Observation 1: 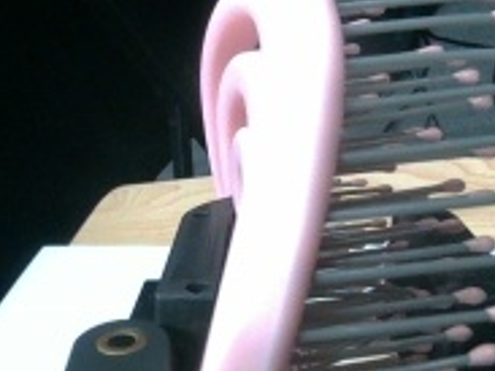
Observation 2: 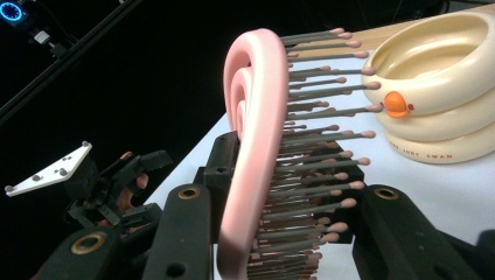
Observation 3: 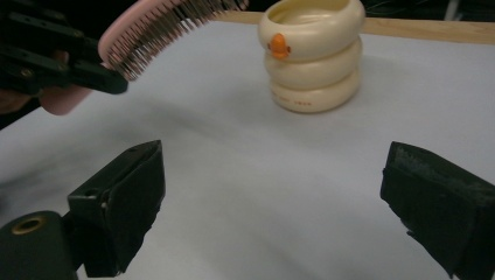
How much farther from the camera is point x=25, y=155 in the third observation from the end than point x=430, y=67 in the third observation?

96.5 centimetres

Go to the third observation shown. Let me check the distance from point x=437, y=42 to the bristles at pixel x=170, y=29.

32.4 centimetres

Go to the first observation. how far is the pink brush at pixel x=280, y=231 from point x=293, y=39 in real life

2.0 centimetres

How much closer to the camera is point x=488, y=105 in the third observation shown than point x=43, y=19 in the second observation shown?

66.1 centimetres

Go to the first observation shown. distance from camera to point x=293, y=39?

6.2 centimetres

